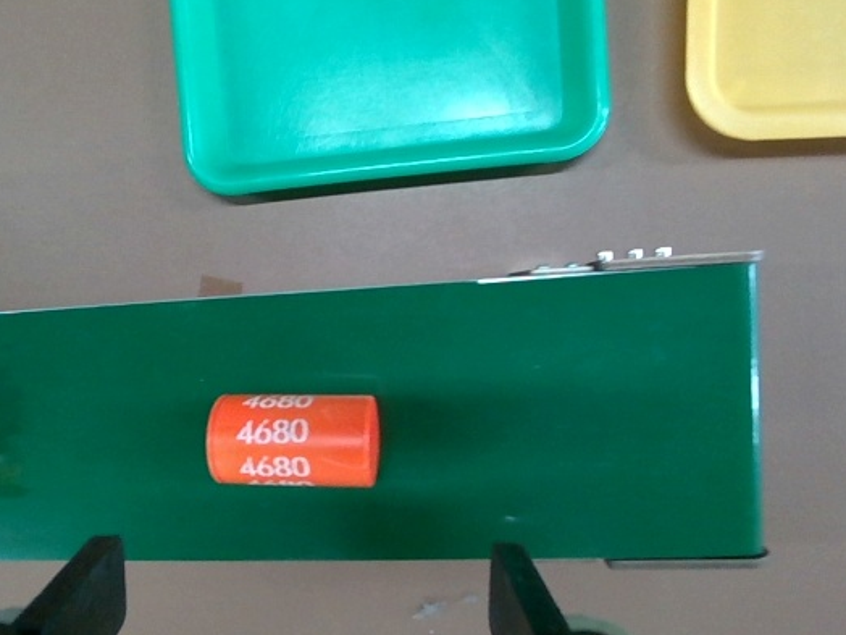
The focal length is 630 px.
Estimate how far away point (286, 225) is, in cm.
40.5
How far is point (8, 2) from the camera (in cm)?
42.0
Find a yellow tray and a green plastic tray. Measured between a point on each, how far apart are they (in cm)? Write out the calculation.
Yellow tray: pixel (775, 2), depth ≈ 35.2 cm
Green plastic tray: pixel (344, 58), depth ≈ 39.1 cm
Difference across the image ≈ 24.6 cm
Depth difference = 39.1 - 35.2 = 3.9 cm
Distance = √(difference across the image² + depth difference²) = √(24.6² + 3.9²) = 24.9 cm
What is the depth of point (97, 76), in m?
0.415
